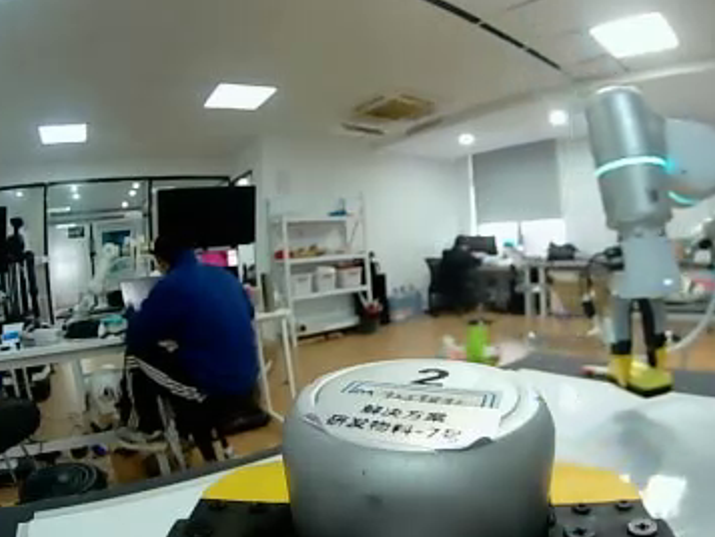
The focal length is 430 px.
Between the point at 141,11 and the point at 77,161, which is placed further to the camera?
the point at 77,161

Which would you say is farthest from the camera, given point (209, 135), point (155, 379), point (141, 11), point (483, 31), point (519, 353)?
point (209, 135)

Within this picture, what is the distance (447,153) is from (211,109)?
3376mm

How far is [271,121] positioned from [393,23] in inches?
92.02

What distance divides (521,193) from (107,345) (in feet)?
17.170

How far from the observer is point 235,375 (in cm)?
167.6

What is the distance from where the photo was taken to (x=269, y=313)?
7.165 feet

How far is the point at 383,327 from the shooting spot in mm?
5387

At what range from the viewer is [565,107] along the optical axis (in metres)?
4.040

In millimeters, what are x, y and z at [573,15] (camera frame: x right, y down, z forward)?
(1447, -1845, 2337)

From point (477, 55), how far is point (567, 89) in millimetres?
1227

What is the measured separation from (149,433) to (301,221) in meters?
3.711

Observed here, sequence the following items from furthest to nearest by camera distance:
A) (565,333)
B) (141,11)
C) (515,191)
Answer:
(515,191), (565,333), (141,11)

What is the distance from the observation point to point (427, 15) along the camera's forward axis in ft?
8.367

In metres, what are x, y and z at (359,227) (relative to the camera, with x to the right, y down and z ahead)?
(0.021, -0.530, 5.491)

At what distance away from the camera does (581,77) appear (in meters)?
3.383

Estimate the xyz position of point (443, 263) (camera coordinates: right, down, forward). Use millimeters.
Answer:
(1178, -70, 5743)

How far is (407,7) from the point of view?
8.063 ft

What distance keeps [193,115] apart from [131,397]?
135.58 inches

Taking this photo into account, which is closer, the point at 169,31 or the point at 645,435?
the point at 645,435

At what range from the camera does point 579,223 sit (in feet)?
16.110

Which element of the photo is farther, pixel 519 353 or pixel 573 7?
pixel 519 353

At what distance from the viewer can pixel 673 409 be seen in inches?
18.66
